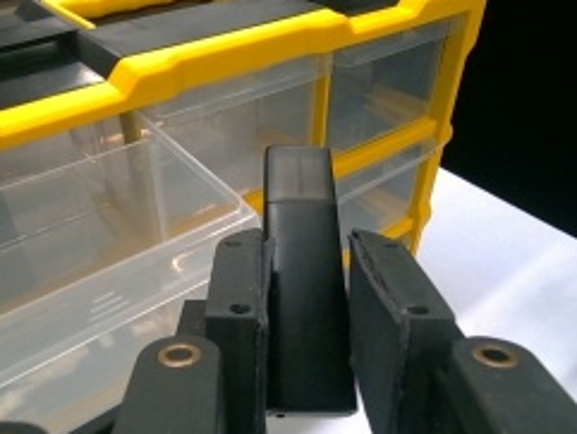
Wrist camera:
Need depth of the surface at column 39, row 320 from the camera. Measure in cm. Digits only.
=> 13.6
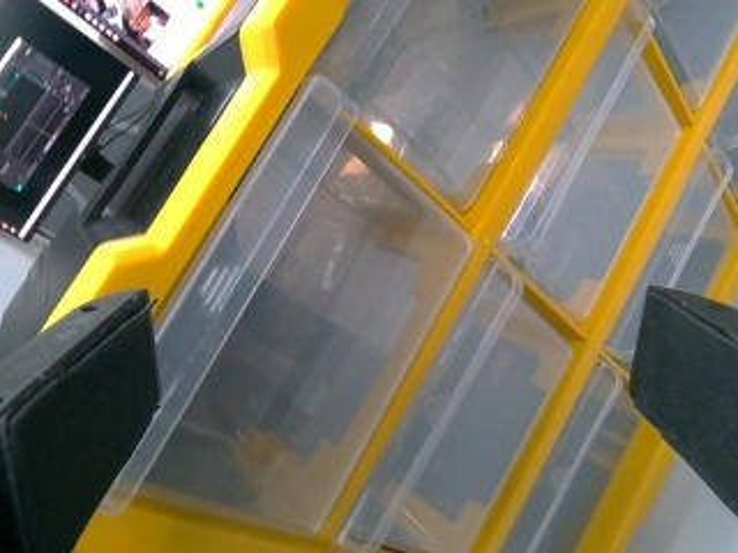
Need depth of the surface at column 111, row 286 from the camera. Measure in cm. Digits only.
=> 11.2
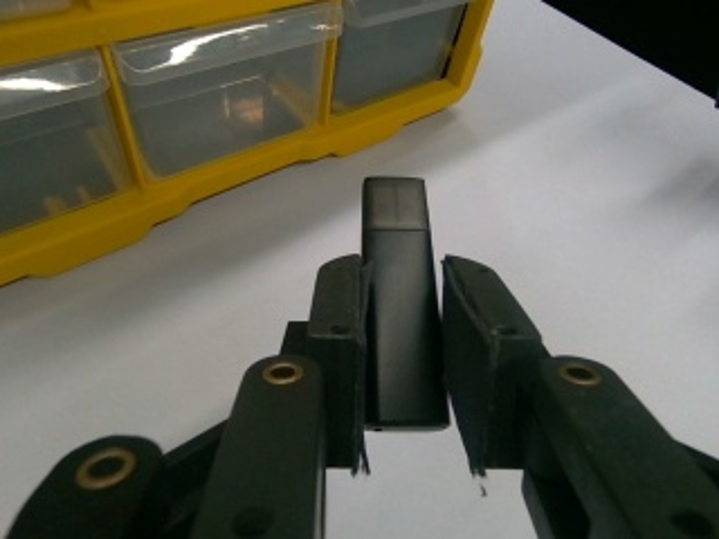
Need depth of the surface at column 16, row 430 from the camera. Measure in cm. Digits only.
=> 20.1
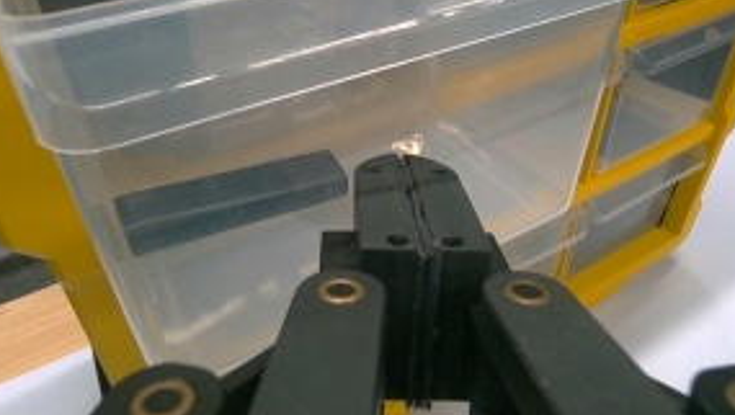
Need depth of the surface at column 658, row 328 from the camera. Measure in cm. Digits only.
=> 39.3
